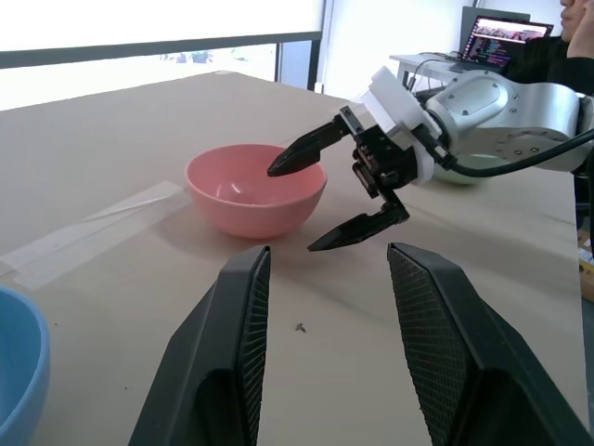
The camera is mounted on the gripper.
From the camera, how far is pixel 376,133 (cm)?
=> about 28.7 centimetres
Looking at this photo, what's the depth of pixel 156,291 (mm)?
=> about 281 millimetres
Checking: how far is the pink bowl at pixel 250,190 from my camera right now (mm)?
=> about 395 millimetres
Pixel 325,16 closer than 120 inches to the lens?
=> yes
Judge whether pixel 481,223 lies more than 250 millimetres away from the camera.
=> yes
